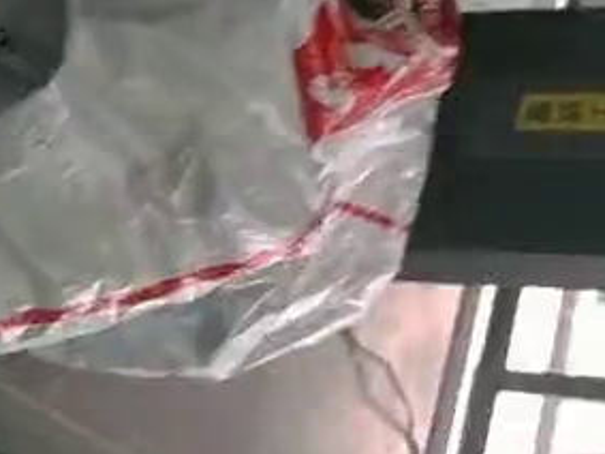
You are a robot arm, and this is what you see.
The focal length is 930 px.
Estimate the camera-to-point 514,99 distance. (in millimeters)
454

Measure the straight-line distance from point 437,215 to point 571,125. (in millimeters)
77

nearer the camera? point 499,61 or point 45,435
point 45,435

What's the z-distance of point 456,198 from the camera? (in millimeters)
445

